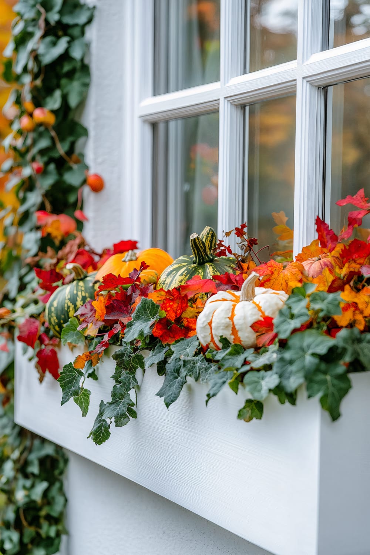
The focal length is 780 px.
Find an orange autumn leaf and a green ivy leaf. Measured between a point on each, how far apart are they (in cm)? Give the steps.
Orange autumn leaf: at (281, 275), depth ~ 93.6 cm
Green ivy leaf: at (301, 357), depth ~ 79.7 cm
Offset in the image plane ~ 8.4 cm
Depth offset = 93.6 - 79.7 = 13.9 cm
Total distance = sqrt(offset in the image plane**2 + depth offset**2) = sqrt(8.4**2 + 13.9**2) = 16.2 cm
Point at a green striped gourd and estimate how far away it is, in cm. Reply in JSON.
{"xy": [197, 262], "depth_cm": 105.4}
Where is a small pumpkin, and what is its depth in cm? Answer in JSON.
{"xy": [237, 314], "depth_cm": 87.9}
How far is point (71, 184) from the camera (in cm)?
147.6
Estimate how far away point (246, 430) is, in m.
0.874
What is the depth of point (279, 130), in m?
1.153
